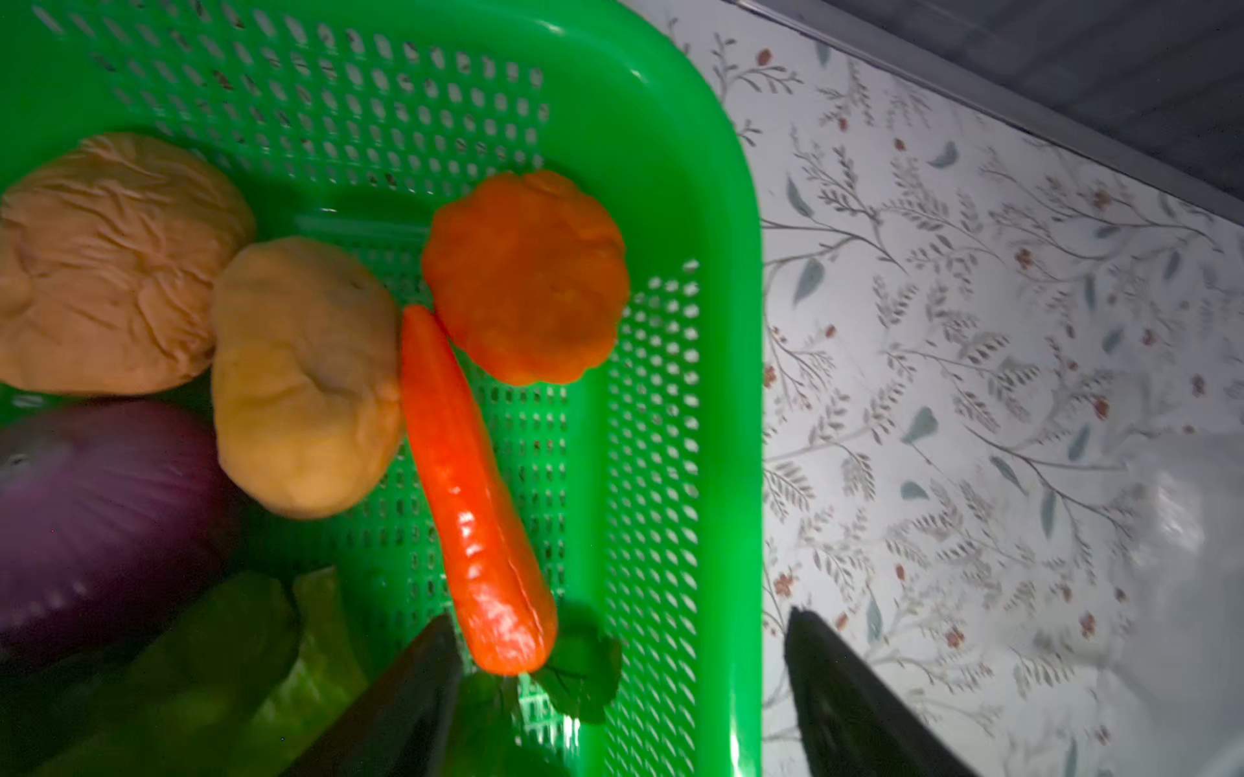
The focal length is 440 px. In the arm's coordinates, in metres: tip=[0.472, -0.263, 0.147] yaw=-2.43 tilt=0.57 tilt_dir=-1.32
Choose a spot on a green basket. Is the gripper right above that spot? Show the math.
Green basket: at (360, 106)
Where the gripper would land: (547, 511)
Gap right in the picture ≈ -0.069 m
Gap up in the picture ≈ 0.142 m
Picture right, in the arm's axes = (cos(yaw), sin(yaw)) = (cos(-2.43), sin(-2.43)) = (-0.757, -0.653)
Picture up, in the arm's axes = (-sin(yaw), cos(yaw)) = (0.653, -0.757)
Move = gap right × picture right + gap up × picture up = -0.069 × (-0.757, -0.653) + 0.142 × (0.653, -0.757) = (0.145, -0.062) m
New position = tip + move = (0.472, -0.263) + (0.145, -0.062) = (0.617, -0.325) m
Length of the move = √(0.145² + (-0.062)²) = 0.158 m
Lined up (within 0.02 m)? 0.158 ≥ 0.02, so no
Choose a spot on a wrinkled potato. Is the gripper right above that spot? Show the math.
Wrinkled potato: at (304, 314)
Where the gripper would land: (547, 511)
Gap right in the picture ≈ -0.083 m
Gap up in the picture ≈ 0.075 m
Picture right, in the arm's axes = (cos(yaw), sin(yaw)) = (cos(-2.43), sin(-2.43)) = (-0.757, -0.653)
Picture up, in the arm's axes = (-sin(yaw), cos(yaw)) = (0.653, -0.757)
Move = gap right × picture right + gap up × picture up = -0.083 × (-0.757, -0.653) + 0.075 × (0.653, -0.757) = (0.112, -0.003) m
New position = tip + move = (0.472, -0.263) + (0.112, -0.003) = (0.584, -0.266) m
Length of the move = √(0.112² + (-0.003)²) = 0.112 m
Lined up (within 0.02 m)? 0.112 ≥ 0.02, so no
